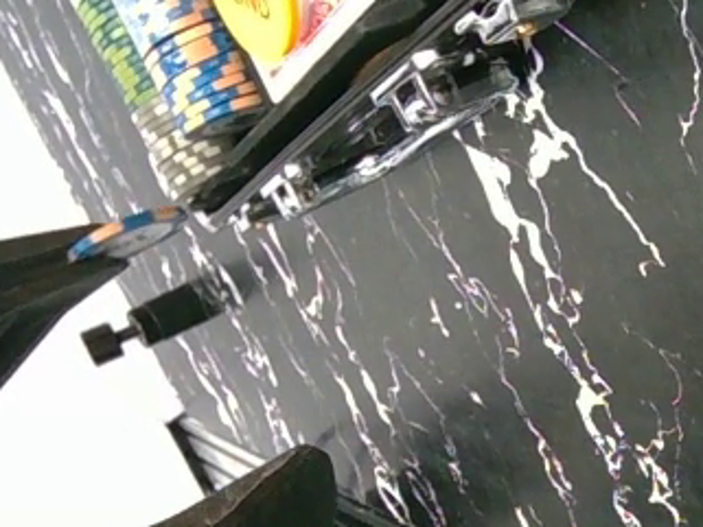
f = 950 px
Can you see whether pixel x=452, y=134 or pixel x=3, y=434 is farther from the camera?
pixel x=3, y=434
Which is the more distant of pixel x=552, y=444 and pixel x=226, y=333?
pixel x=226, y=333
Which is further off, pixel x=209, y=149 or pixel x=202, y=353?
pixel x=202, y=353
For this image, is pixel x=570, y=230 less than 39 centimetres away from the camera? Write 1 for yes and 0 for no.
1
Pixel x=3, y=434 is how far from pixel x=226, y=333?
28.6 centimetres
